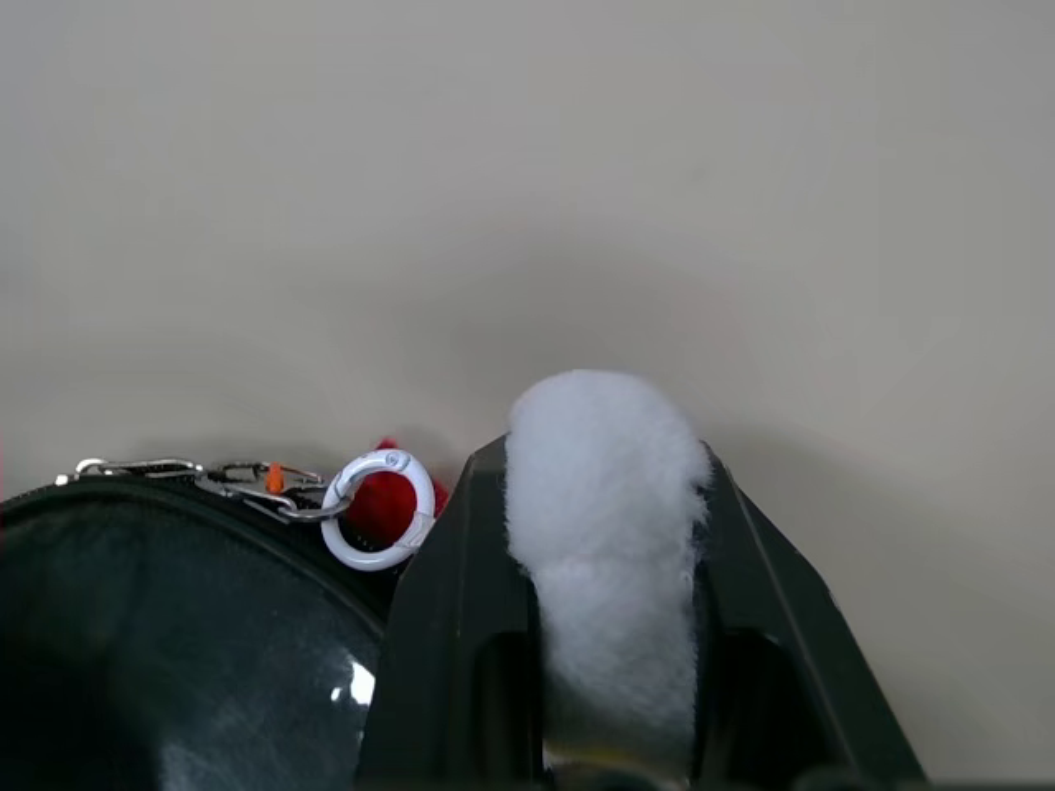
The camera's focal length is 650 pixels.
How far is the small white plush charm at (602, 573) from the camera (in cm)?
6.3
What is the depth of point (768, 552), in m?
0.063
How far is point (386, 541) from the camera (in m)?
0.121
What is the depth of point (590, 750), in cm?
6.2
